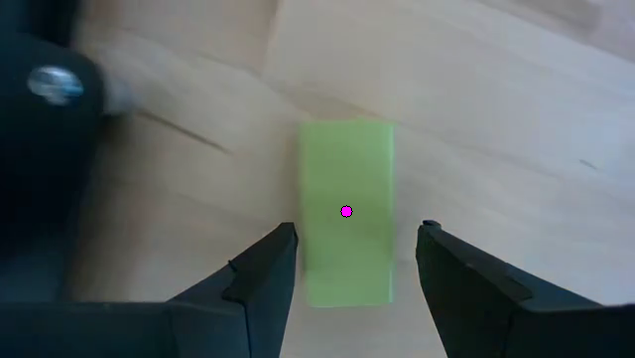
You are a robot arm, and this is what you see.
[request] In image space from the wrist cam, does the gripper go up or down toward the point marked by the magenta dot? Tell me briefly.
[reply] Up, in the camera frame.
